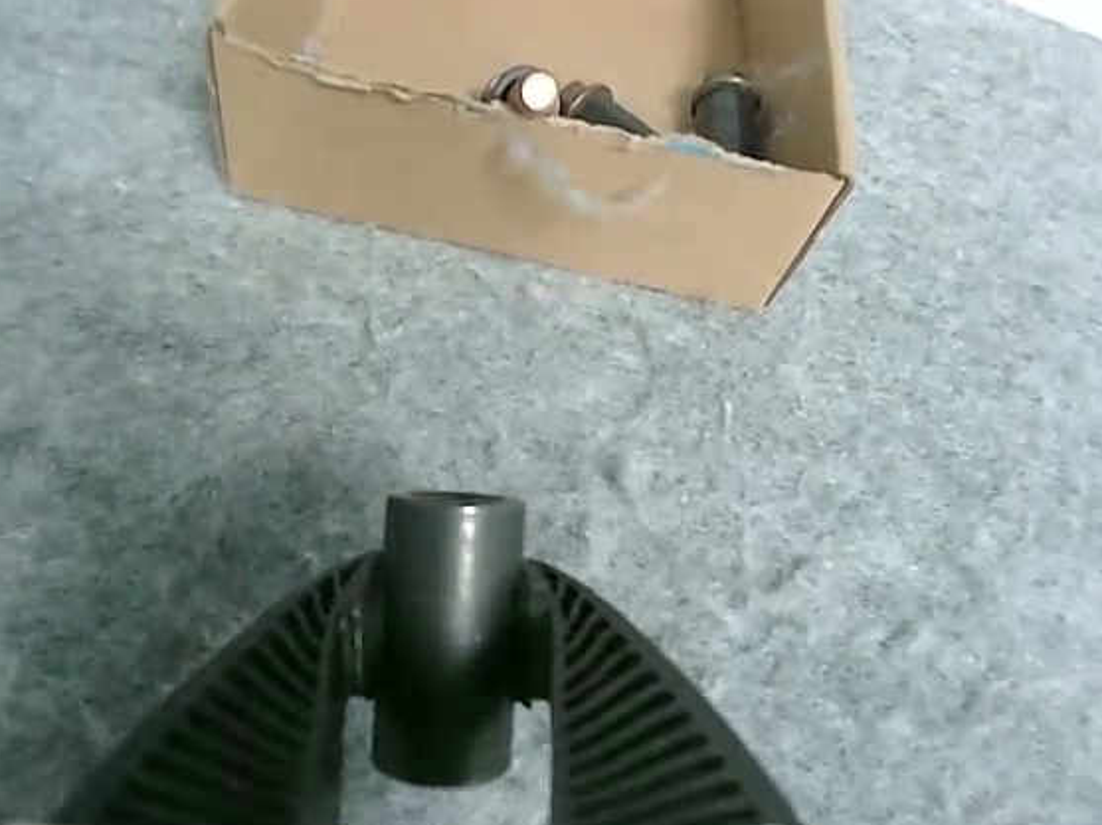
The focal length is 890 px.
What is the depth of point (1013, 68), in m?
0.337
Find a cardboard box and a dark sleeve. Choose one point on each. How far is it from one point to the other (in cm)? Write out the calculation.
Cardboard box: at (495, 184), depth ≈ 21.8 cm
Dark sleeve: at (446, 659), depth ≈ 11.6 cm
Difference in the image plane ≈ 8.8 cm
Depth difference = 21.8 − 11.6 = 10.2 cm
Straight-line distance = √(difference in the image plane² + depth difference²) = √(8.8² + 10.2²) = 13.5 cm
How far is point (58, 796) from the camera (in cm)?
15.7
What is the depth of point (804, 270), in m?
0.259
